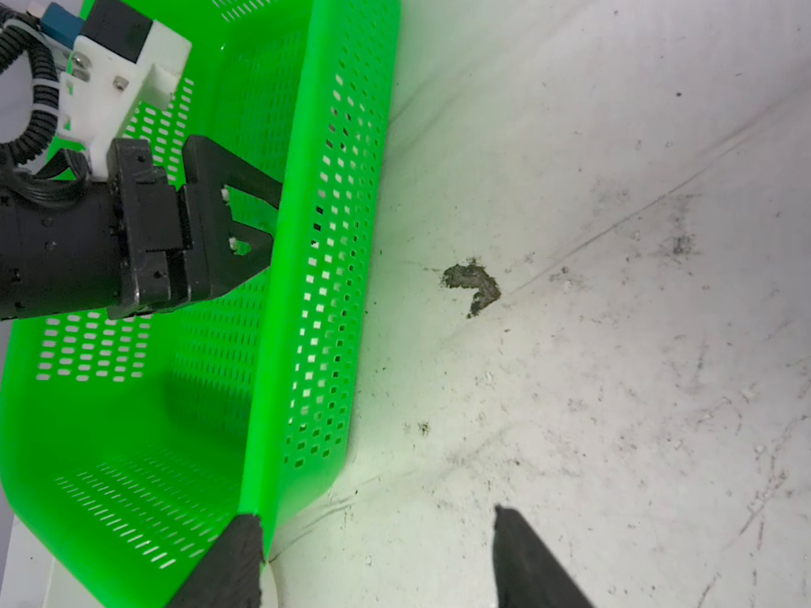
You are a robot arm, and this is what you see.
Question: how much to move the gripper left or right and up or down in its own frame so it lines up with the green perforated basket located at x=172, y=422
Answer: left 0.146 m, down 0.155 m

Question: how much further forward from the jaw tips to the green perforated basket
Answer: 0.195 m

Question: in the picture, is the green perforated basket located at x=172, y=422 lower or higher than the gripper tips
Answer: higher

